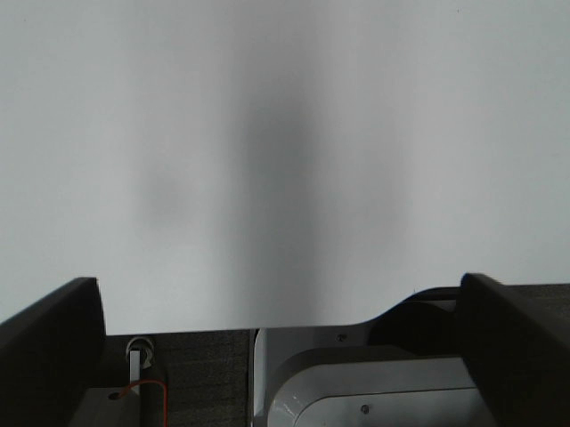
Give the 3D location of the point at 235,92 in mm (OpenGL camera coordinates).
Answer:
(-29, 61, -266)

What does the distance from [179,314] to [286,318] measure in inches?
2.67

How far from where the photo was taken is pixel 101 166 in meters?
0.261

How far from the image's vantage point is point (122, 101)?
258mm

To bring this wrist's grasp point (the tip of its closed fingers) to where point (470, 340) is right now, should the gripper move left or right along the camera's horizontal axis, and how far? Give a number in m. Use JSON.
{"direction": "right", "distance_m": 0.048}

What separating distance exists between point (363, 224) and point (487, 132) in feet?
0.329

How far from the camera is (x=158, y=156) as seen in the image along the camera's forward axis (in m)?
0.264

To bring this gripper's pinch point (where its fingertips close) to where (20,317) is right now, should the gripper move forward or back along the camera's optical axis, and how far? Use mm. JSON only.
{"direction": "back", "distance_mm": 27}

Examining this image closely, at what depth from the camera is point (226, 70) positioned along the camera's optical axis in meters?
0.264

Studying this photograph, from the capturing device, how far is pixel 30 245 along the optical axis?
261mm

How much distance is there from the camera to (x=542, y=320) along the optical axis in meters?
0.092

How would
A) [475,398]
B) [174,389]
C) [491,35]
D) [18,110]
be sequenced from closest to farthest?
[18,110]
[491,35]
[475,398]
[174,389]

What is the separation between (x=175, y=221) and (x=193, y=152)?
0.044 m

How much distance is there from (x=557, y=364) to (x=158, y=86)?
0.236m

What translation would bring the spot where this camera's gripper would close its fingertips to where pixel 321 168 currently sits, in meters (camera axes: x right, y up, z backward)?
(0.024, 0.048, -0.157)

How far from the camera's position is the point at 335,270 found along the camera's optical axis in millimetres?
287

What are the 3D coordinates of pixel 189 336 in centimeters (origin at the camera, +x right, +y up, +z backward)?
(-23.4, -35.5, -110.0)

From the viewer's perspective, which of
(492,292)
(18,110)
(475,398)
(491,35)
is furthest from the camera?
(475,398)

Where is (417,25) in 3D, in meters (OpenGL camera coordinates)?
(0.083, 0.105, -0.274)

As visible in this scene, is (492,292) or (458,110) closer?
(492,292)

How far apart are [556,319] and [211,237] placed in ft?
0.681

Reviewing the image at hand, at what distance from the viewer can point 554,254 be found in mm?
305

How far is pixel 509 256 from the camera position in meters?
0.301

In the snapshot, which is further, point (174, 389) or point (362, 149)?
point (174, 389)

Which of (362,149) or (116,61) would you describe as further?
(362,149)

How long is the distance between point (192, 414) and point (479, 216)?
3.456ft

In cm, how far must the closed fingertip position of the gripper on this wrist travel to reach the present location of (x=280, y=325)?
17.3
